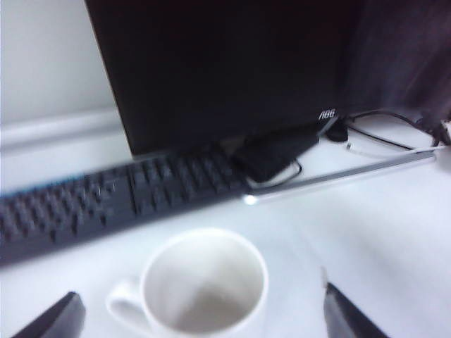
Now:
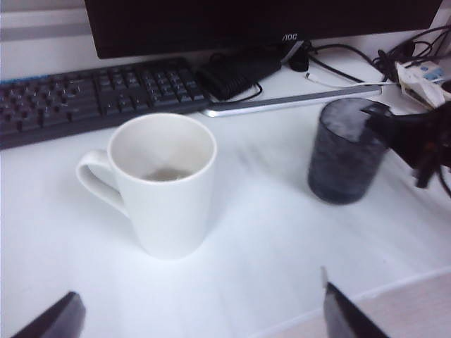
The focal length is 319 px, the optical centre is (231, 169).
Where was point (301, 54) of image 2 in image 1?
[338, 125]
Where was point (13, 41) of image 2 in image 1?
[50, 146]
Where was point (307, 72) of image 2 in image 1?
[348, 143]
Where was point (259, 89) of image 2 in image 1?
[299, 168]
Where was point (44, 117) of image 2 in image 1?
[78, 224]
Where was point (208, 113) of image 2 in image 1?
[247, 199]
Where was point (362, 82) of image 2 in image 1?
[412, 149]
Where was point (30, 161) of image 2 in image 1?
[63, 274]
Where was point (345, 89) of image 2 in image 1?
[394, 159]
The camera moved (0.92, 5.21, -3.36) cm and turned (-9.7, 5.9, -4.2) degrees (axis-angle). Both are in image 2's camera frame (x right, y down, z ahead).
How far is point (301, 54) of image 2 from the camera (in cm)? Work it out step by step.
In image 1: (338, 125)
Lens distortion: small
With the camera's turn undone = (338, 125) rotated by (9.7, -5.9, 4.2) degrees = (311, 77)
Disparity in y = 77 - 54 = 23 px
Pixels from centre = 77 - 169 = -92 px
Depth = (focal length * move down - pixels from centre * move ahead) / disparity = (319 * 5.21 - (-92) * (-3.36)) / 23 = (1661.99 - 309.12) / 23 = 1352.87 / 23 = 58.8 cm
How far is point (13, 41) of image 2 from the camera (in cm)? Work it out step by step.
In image 1: (50, 146)
Lens distortion: small
With the camera's turn undone = (50, 146) rotated by (9.7, -5.9, 4.2) degrees = (1, 71)
Disparity in y = 71 - 41 = 30 px
Pixels from centre = 71 - 169 = -98 px
Depth = (focal length * move down - pixels from centre * move ahead) / disparity = (319 * 5.21 - (-98) * (-3.36)) / 30 = (1661.99 - 329.28) / 30 = 1332.71 / 30 = 44.4 cm
